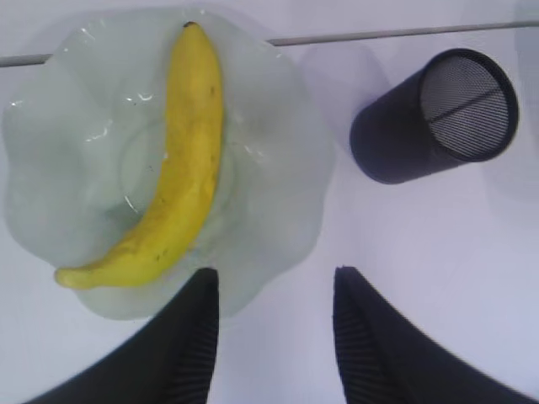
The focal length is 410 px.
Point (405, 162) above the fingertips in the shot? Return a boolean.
True
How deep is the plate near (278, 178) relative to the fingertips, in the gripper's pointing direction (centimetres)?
19.6
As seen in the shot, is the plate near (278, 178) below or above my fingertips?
Above
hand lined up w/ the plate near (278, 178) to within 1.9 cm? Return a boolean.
False
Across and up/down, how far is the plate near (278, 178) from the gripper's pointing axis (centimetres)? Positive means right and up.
(0.3, -3.3)
